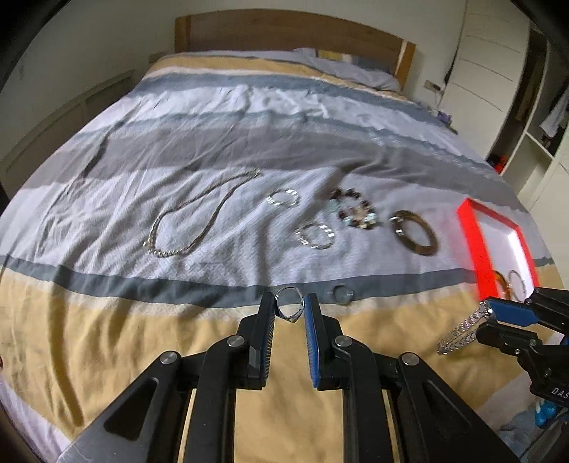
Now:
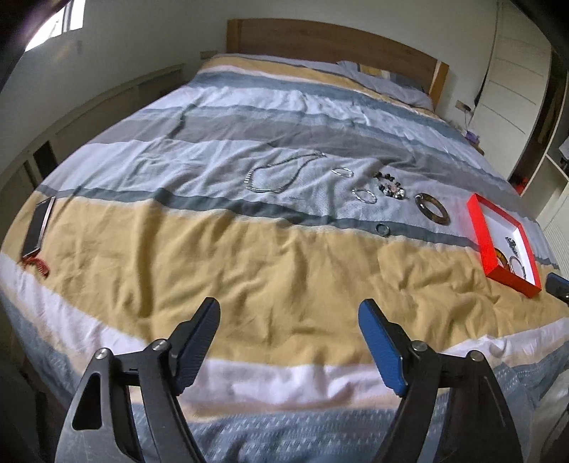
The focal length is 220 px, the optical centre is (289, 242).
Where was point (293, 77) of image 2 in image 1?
[242, 70]
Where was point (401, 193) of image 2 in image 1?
[370, 219]
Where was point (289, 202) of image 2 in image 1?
[199, 271]
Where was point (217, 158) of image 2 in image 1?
[122, 204]
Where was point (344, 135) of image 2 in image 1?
[291, 136]
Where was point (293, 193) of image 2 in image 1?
[205, 255]
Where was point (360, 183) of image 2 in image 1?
[308, 214]
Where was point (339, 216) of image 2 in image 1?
[273, 282]
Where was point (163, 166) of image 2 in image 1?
[67, 226]
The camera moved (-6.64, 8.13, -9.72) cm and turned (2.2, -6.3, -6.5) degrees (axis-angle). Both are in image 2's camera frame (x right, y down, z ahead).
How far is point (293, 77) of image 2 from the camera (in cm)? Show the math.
In image 1: (242, 70)
Lens distortion: too large to triangulate
Depth ≈ 101.8 cm
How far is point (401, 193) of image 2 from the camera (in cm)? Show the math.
In image 1: (370, 219)
Lens distortion: too large to triangulate
Depth ≈ 35.2 cm
